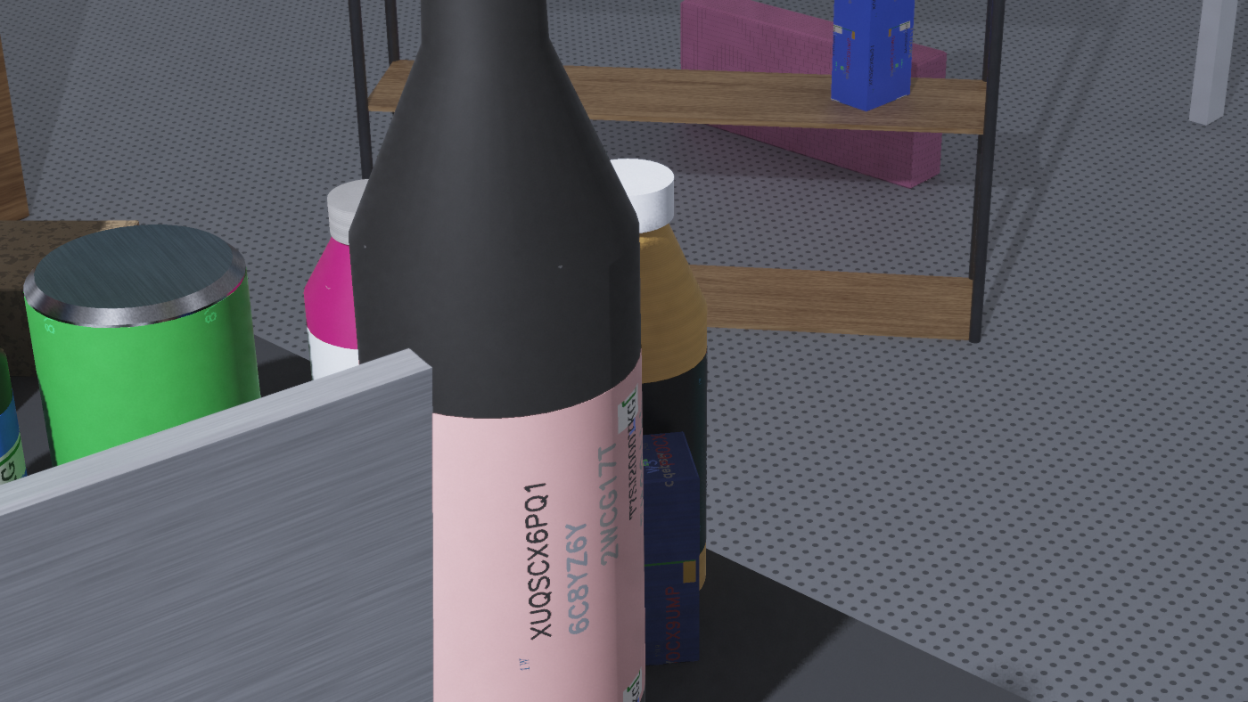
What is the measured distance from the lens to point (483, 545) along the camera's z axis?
550mm

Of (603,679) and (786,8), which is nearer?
(603,679)

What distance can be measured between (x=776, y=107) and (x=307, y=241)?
76.7 cm

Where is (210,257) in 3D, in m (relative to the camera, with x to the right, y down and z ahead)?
(-0.140, -0.032, 0.713)

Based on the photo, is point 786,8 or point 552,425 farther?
point 786,8

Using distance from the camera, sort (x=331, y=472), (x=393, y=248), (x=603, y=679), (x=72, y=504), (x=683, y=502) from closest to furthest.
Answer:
(x=72, y=504) < (x=331, y=472) < (x=393, y=248) < (x=603, y=679) < (x=683, y=502)

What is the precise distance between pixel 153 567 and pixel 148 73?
3.43 m

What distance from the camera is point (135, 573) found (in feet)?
1.26

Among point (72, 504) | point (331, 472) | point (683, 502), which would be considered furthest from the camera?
point (683, 502)

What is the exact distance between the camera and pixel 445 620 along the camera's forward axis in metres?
0.56

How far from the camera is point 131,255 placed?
71.6cm

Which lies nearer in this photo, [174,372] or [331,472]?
[331,472]

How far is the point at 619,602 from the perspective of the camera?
1.895 ft

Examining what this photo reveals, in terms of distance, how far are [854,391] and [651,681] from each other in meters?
1.97

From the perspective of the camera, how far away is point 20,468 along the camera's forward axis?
70.3cm

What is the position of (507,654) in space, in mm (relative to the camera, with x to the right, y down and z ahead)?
(-31, 82, 566)

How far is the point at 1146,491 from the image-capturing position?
241.3 cm

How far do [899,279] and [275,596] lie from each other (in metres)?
2.53

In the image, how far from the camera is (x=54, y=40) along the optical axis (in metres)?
3.85

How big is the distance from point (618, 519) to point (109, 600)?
203mm

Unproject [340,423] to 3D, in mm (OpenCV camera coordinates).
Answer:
(-54, 14, 398)

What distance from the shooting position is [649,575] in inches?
26.41

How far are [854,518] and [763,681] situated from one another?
1706 millimetres
